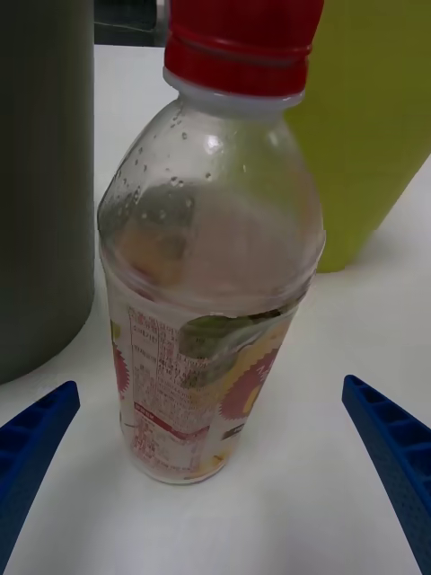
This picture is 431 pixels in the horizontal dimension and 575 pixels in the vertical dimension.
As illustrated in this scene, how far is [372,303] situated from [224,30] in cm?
28.6

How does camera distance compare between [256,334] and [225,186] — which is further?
[256,334]

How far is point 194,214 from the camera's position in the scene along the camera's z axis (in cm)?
8.4

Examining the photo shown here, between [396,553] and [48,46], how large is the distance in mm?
276

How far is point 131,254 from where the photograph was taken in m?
0.094

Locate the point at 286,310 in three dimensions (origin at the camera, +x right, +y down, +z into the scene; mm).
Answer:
(21, 6, 105)

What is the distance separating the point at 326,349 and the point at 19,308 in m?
0.208

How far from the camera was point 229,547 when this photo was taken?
0.571ft

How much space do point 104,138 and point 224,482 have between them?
1.401 feet

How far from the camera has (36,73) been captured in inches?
4.87

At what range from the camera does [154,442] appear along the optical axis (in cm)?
16.4

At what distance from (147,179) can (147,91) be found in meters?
0.612

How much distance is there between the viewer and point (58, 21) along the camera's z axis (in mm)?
123

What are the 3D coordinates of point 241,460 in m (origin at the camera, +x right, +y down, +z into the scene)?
(0.016, 0.099, 0.204)

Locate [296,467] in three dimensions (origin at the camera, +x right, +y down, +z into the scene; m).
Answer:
(0.048, 0.104, 0.205)

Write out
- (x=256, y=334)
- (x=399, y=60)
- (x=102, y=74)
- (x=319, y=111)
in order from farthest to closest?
1. (x=102, y=74)
2. (x=319, y=111)
3. (x=399, y=60)
4. (x=256, y=334)

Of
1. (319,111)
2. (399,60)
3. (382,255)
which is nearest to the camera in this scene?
(399,60)

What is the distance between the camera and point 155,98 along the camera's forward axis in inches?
23.01

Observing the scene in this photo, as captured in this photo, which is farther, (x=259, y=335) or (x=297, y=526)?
(x=297, y=526)

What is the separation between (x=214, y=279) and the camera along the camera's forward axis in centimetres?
9.0

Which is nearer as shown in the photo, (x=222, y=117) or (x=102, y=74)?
(x=222, y=117)

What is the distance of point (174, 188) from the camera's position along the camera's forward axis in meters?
0.084

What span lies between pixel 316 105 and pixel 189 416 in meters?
0.197
